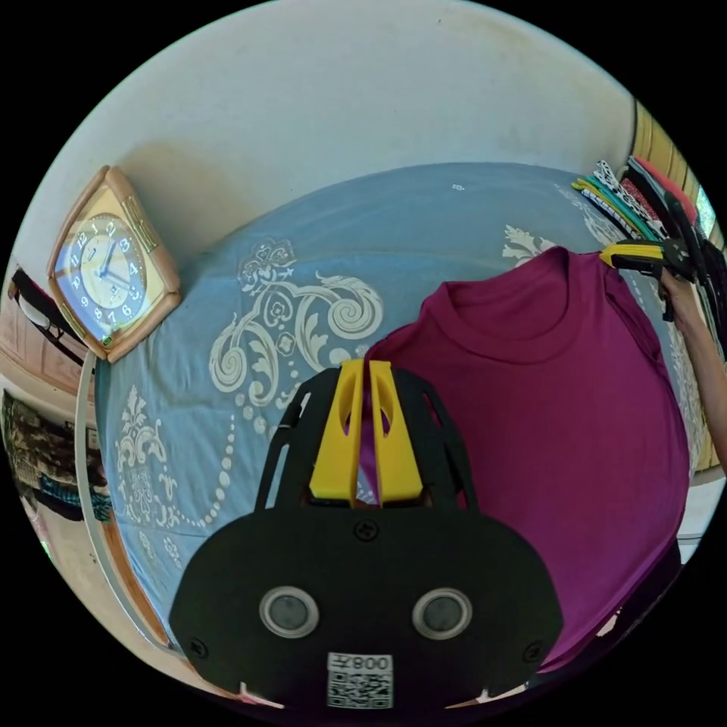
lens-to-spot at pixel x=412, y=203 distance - 10.7 in
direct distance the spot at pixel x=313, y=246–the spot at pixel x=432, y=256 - 6.5 in
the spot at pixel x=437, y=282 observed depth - 8.7 in
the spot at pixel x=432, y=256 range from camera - 9.2 in
